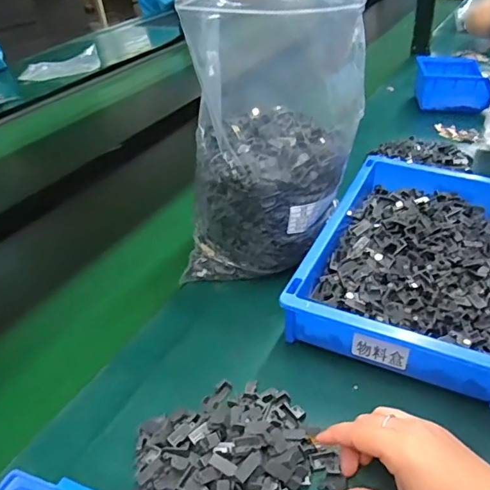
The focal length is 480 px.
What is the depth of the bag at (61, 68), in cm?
120.4
